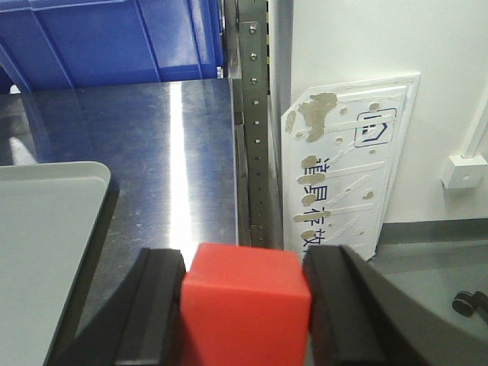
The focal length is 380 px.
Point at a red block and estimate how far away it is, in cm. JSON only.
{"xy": [246, 297], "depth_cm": 9.6}
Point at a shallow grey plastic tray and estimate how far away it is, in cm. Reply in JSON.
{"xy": [51, 202], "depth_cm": 38.8}
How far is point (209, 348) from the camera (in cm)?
9.9
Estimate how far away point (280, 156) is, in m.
0.920
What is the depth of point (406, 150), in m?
0.967
